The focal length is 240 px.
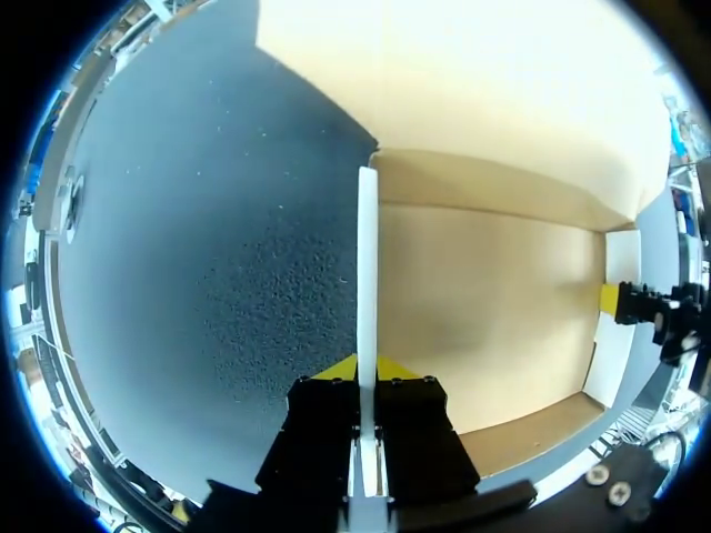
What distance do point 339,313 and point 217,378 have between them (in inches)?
3.52

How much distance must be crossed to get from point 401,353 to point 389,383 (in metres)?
0.04

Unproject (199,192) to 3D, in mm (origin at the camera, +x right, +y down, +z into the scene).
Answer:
(-96, -47, 104)

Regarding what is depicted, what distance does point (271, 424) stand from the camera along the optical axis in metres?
0.11

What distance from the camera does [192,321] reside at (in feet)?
0.36

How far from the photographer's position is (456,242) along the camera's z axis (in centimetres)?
10.8

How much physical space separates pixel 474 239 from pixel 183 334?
17.6 cm

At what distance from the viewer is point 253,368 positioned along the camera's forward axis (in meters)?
0.11

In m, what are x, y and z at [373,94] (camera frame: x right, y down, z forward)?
(0.005, -0.101, 0.103)

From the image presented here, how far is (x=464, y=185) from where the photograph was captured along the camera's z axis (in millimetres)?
105

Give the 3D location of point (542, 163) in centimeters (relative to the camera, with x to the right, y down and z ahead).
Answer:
(11.2, -7.0, 10.4)

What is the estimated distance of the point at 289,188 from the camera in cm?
10.5

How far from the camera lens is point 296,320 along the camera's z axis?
109mm

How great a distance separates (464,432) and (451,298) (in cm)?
9.3

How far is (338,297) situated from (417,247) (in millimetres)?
44

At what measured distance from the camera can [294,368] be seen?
0.11 metres

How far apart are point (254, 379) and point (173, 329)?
0.07 metres

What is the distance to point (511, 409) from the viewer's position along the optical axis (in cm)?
11.5
